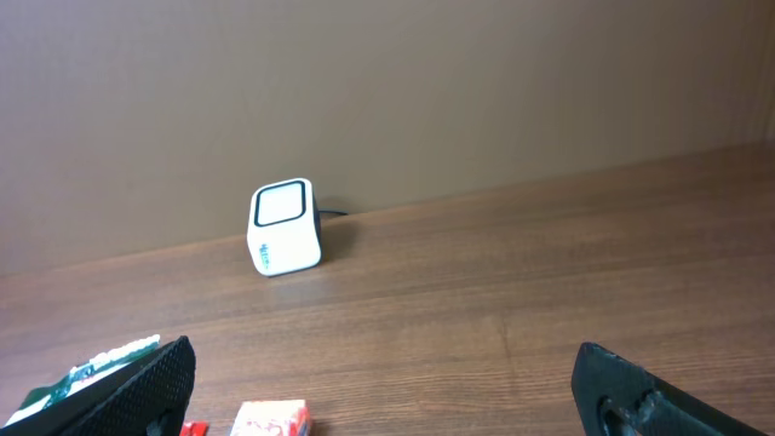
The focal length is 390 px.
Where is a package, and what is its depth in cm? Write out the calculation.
Location: (268, 418)
Opposite edges: (236, 417), (309, 417)
Apparent span = 309 - 236 = 73 px
Actual span ≈ 4.9 cm
Distance = focal length * actual span / apparent span = 390 * 4.9 / 73 = 26.2 cm
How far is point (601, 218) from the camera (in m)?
0.478
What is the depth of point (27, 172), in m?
0.636
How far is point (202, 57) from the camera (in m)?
0.549
